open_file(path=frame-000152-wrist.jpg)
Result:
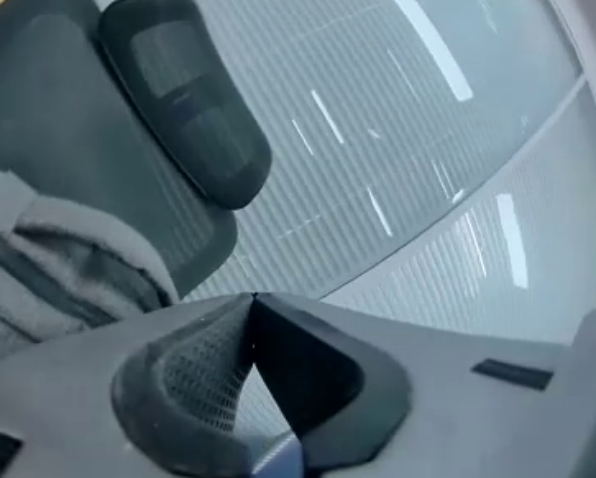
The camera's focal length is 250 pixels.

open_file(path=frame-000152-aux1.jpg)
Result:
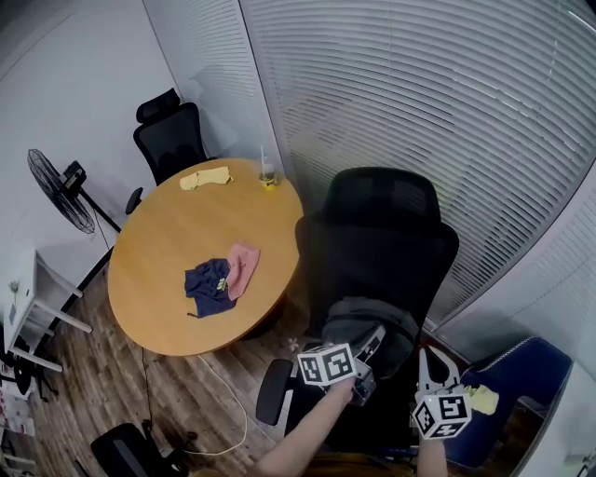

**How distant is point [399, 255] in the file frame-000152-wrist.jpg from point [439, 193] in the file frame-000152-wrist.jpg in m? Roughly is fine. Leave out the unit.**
0.18

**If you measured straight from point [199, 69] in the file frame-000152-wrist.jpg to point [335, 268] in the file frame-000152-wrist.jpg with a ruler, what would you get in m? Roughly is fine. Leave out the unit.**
0.49

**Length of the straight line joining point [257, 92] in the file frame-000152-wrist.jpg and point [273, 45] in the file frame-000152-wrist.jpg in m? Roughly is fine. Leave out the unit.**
0.12

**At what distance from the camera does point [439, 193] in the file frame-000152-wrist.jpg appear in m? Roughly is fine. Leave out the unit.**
0.59

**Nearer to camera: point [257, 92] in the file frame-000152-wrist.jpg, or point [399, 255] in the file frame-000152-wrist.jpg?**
point [257, 92] in the file frame-000152-wrist.jpg

